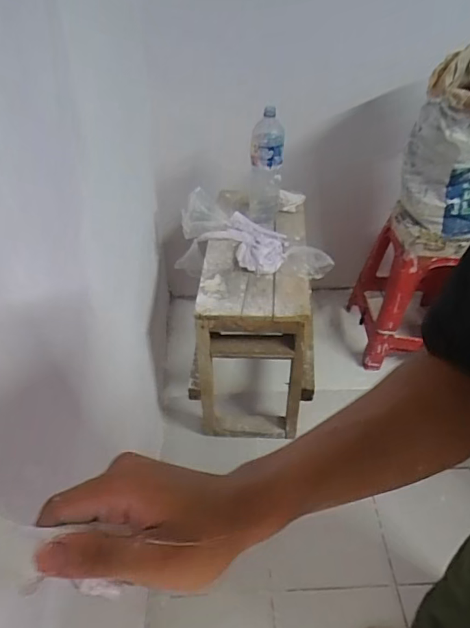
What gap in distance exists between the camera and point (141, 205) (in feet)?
4.52

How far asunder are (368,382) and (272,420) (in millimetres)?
392

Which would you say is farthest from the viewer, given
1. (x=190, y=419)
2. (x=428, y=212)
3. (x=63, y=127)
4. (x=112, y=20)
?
(x=190, y=419)

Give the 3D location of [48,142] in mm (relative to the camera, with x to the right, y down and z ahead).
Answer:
(-416, -381, 1079)

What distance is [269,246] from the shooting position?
123.4 centimetres

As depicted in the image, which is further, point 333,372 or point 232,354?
point 333,372

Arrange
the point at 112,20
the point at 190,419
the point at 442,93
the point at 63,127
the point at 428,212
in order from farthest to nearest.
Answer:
the point at 190,419
the point at 428,212
the point at 442,93
the point at 63,127
the point at 112,20

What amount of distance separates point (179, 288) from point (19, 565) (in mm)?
1459

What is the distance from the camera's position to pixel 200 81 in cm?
89.3

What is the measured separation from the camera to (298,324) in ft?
3.72

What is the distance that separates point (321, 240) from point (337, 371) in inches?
17.37

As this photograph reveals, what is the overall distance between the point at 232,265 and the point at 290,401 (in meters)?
0.40

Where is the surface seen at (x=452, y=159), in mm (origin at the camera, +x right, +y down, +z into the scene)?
(563, -400, 1257)

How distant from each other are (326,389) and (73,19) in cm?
123.9

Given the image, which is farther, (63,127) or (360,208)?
(360,208)

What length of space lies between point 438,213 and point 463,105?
0.29m

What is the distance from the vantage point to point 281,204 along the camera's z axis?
1427 millimetres

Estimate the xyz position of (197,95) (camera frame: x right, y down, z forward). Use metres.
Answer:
(-0.073, -0.427, 0.948)

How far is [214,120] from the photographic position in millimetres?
1093

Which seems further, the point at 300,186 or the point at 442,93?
the point at 300,186

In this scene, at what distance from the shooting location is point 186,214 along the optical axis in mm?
1354

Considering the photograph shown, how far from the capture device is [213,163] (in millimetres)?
1293

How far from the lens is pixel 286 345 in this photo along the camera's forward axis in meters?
1.18
